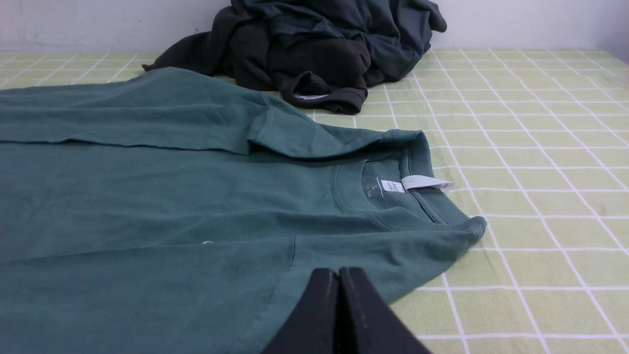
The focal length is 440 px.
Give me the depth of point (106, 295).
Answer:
roughly 31.3 cm
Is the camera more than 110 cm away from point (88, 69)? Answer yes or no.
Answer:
no
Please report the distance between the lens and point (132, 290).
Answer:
roughly 31.5 cm
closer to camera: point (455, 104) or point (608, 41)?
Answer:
point (455, 104)
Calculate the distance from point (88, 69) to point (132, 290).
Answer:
roughly 49.5 cm
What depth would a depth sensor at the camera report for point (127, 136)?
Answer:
roughly 47.7 cm
